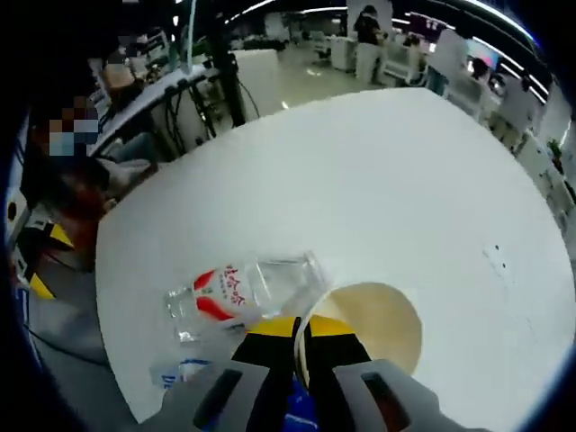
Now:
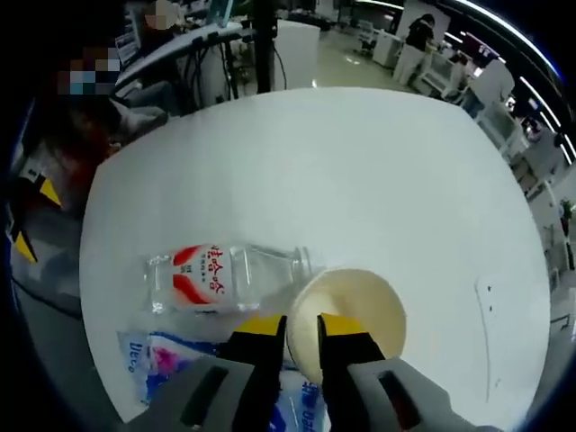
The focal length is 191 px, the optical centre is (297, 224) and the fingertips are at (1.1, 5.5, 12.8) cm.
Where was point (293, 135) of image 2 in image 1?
[279, 156]
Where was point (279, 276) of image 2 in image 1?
[292, 282]
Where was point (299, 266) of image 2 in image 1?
[309, 268]
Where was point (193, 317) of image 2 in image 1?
[221, 336]
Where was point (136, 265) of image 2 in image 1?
[156, 301]
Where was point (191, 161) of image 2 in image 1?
[189, 199]
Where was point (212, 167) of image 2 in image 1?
[210, 201]
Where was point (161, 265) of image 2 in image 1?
[182, 295]
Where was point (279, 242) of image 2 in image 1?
[286, 251]
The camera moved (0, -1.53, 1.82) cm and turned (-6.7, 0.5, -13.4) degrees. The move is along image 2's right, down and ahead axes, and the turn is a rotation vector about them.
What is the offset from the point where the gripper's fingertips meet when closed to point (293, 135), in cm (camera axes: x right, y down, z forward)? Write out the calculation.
Same point in image 1: (279, 156)
Lens distortion: small
Corrected for the turn = (279, 156) rotated by (6.7, -0.5, 13.4) degrees = (296, 127)
Shift in y = 127 - 135 = -8 px, too small to triangulate
Estimated depth ~ 25.0 cm
Right of the camera ~ -0.5 cm
Down from the camera ~ -12.6 cm
From the fingertips = (right, down, depth) - fingertips = (-0.5, -12.6, 25.0) - (1.1, 5.5, 12.8) = (-1.6, -18.1, 12.2) cm
Is that point where the fingertips would close? no
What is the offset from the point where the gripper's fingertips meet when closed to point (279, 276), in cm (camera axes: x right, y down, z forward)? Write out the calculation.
Same point in image 1: (292, 282)
Lens distortion: small
Corrected for the turn = (292, 282) rotated by (6.7, -0.5, 13.4) degrees = (280, 256)
Shift in y = 256 - 276 = -20 px
Pixels from centre = 256 - 224 = 32 px
Depth = (focal length * move down - pixels from centre * move ahead) / shift = (191 * (-1.53) - 32 * 1.82) / (-20) = (-292.23 - 58.24) / (-20) = -350.47 / (-20) = 17.5 cm
Right of the camera ~ -1.7 cm
Down from the camera ~ 5.0 cm
From the fingertips = (right, down, depth) - fingertips = (-1.7, 5.0, 17.5) - (1.1, 5.5, 12.8) = (-2.8, -0.5, 4.7) cm
Is that point where the fingertips would close? no
